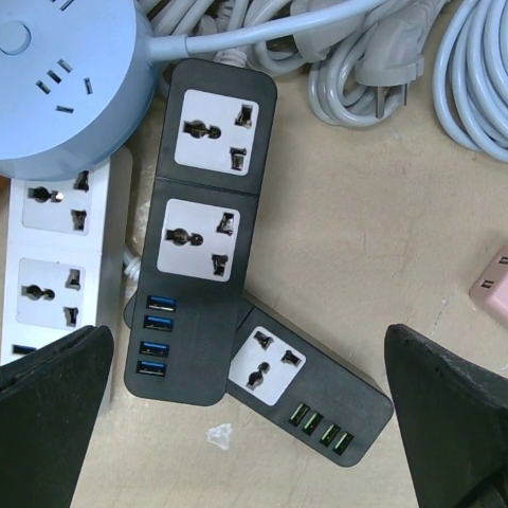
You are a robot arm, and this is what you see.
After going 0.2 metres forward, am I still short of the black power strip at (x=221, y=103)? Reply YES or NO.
NO

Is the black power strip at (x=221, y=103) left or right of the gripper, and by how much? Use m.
left: 0.014

